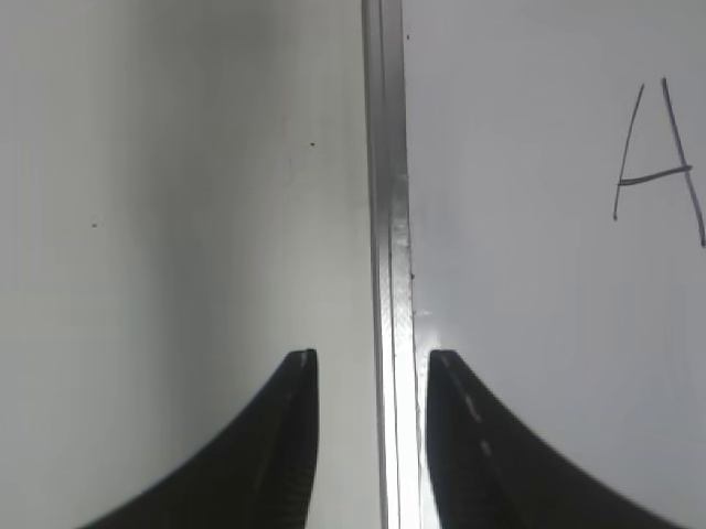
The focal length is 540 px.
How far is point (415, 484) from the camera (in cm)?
27.8
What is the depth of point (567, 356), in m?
0.28
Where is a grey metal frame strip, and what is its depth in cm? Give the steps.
Pixel: (398, 421)
Edges: (373, 265), (409, 263)
Size in the image = sqrt((409 - 373)^2 + (265 - 263)^2) = 36 px
True size: about 1.8 cm
Depth = focal length * true size / size in the image = 540 * 1.8 / 36 = 27.0 cm
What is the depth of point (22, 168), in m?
0.27
